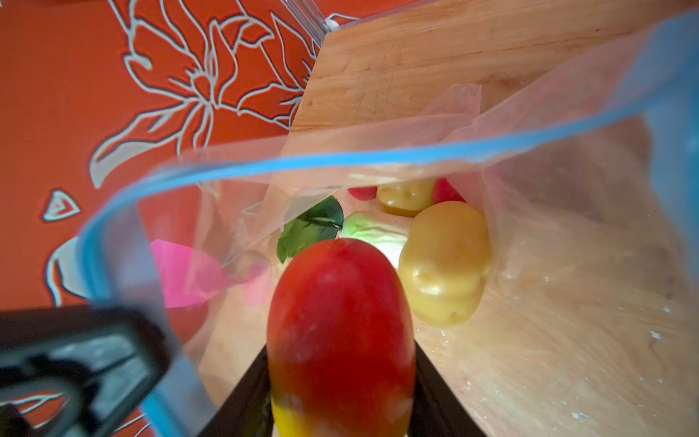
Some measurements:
Question: Required end-effector translation to the food at (340, 343)?
Answer: 0.1 cm right / 2.5 cm up / 1.6 cm back

